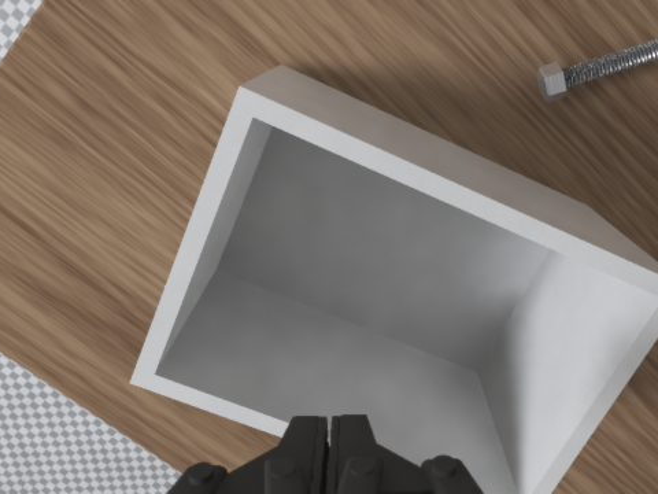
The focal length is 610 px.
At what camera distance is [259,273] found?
27.2 centimetres

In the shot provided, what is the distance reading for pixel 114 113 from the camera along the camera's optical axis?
9.99 inches

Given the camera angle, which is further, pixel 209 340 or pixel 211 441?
pixel 211 441

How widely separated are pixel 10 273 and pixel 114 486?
4.024 feet

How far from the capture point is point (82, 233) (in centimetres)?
27.3

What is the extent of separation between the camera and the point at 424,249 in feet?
0.87

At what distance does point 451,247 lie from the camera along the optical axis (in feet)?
0.86

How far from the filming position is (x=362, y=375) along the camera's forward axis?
240 millimetres

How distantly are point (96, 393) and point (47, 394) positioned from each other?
1102 millimetres

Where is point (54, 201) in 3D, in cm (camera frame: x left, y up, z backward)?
(11.6, 2.0, -26.8)

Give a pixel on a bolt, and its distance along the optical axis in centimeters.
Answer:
(602, 66), 22.8 centimeters

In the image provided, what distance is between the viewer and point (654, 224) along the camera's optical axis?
25.8 centimetres

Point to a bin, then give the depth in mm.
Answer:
(399, 291), 272 mm

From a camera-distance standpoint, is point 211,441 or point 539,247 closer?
point 539,247

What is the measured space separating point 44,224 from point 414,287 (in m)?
0.16

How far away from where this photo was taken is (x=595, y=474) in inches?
12.00

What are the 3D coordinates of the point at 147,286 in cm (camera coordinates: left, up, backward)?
(8.1, -1.8, -28.0)

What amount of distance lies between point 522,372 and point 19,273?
0.22 metres

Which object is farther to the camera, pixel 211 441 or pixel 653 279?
pixel 211 441
